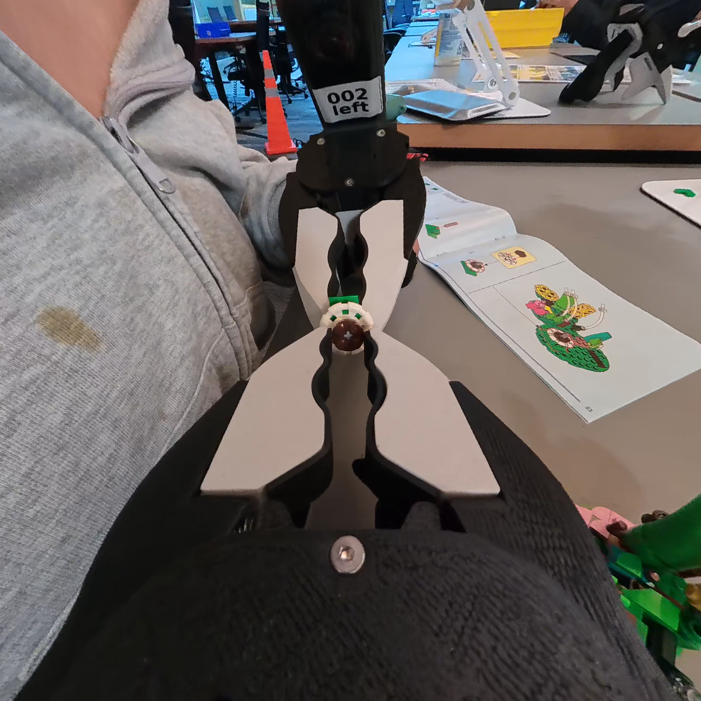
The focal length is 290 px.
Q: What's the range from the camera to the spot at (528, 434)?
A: About 7.0 inches.
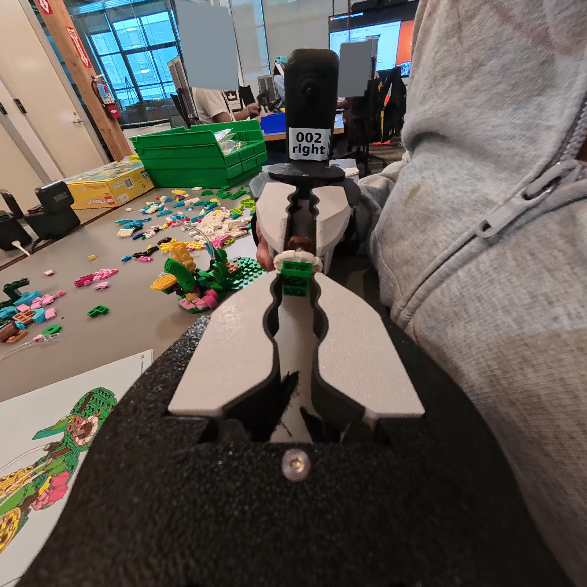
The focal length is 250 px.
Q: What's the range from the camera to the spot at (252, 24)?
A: About 187.6 inches.
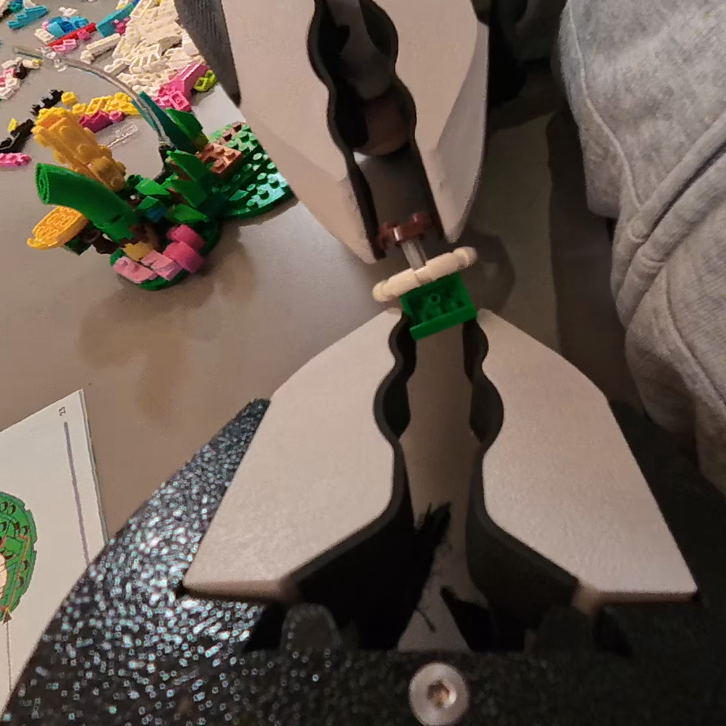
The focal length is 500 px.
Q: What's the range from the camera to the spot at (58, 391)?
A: About 9.1 inches.
